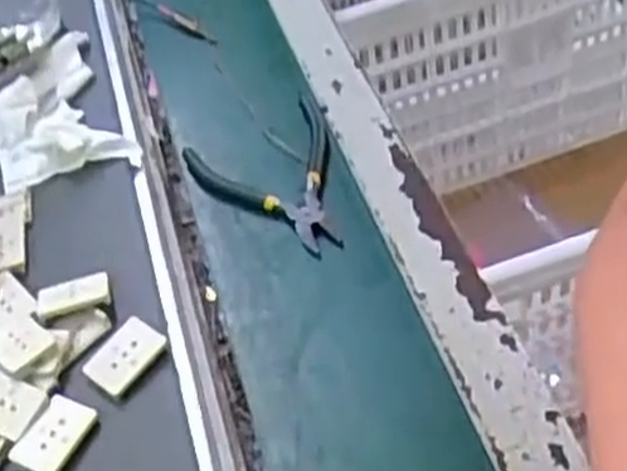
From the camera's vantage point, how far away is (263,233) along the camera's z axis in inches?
21.79

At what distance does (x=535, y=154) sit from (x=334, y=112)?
58.2 cm

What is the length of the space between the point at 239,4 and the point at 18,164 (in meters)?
0.243

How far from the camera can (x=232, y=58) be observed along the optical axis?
0.674m

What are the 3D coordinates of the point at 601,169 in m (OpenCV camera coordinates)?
(0.334, -0.077, 1.108)

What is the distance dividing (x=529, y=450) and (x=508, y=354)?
0.053m

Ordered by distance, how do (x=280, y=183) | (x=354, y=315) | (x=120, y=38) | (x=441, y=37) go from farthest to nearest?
(x=441, y=37)
(x=120, y=38)
(x=280, y=183)
(x=354, y=315)

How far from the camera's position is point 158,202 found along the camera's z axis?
0.585 m

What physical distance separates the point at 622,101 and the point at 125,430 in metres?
0.861

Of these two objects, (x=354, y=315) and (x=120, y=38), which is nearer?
(x=354, y=315)

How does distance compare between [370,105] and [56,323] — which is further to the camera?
[370,105]

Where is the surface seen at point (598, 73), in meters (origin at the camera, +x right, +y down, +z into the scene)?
(0.331, -0.188, 1.098)

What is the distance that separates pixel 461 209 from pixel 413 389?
2.191ft

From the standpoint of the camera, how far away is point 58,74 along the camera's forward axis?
61.1cm

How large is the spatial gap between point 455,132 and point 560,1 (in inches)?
7.16

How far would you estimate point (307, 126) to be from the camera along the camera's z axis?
604 mm

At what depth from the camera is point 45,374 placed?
0.460m

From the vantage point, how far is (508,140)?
3.629ft

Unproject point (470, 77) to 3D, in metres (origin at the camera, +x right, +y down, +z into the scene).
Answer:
(0.172, -0.174, 1.036)

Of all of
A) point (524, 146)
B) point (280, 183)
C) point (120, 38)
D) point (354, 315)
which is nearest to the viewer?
point (354, 315)

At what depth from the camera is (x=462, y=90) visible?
1042mm

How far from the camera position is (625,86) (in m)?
1.122

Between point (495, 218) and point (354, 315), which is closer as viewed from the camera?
point (354, 315)
